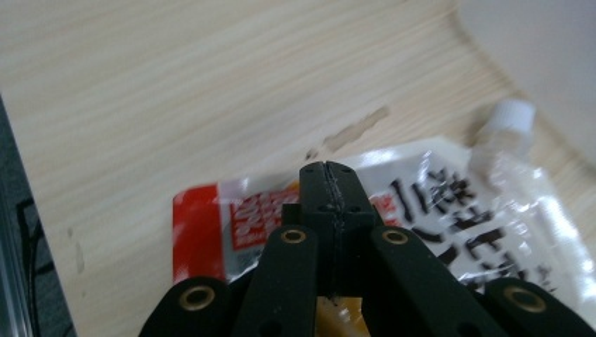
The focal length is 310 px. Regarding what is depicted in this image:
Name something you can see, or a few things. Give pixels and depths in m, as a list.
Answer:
- pouch (450,204): 0.141 m

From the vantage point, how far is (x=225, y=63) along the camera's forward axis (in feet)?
0.551

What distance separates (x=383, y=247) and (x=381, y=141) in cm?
9.3

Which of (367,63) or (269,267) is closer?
(269,267)

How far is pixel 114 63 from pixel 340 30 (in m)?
0.129

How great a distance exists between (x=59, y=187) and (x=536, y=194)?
0.227m

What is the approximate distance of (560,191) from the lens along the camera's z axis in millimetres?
144

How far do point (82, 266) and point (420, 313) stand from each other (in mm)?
144

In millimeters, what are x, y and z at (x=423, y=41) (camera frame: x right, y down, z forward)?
(71, -72, 172)

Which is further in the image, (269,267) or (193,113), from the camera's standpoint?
(193,113)

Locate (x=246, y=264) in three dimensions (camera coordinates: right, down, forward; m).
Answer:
(-0.020, 0.037, 0.116)

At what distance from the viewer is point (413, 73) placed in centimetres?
16.5

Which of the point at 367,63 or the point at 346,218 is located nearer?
the point at 346,218

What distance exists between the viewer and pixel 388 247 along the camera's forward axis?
0.220ft

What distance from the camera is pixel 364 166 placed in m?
0.147

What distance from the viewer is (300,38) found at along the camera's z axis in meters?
0.174

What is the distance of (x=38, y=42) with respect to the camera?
0.174m

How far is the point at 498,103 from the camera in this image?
0.519ft
